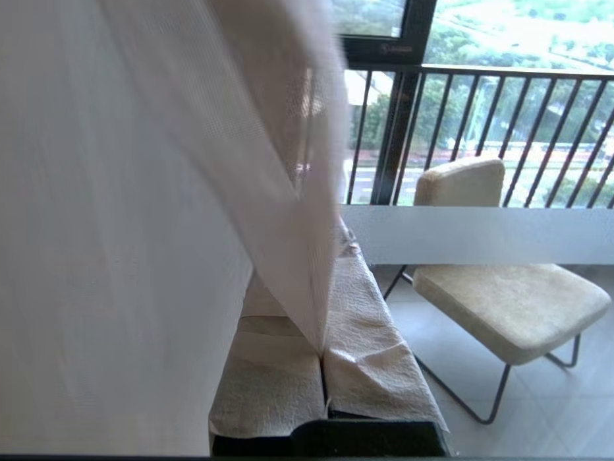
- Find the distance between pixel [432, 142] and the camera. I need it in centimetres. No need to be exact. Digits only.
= 206
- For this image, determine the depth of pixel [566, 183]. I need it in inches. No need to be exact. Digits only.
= 91
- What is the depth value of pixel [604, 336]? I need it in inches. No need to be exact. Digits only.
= 80
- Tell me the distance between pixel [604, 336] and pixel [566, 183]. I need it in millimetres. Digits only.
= 766
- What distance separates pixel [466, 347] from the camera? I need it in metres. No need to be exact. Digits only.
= 1.89
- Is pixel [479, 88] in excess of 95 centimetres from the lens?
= Yes.
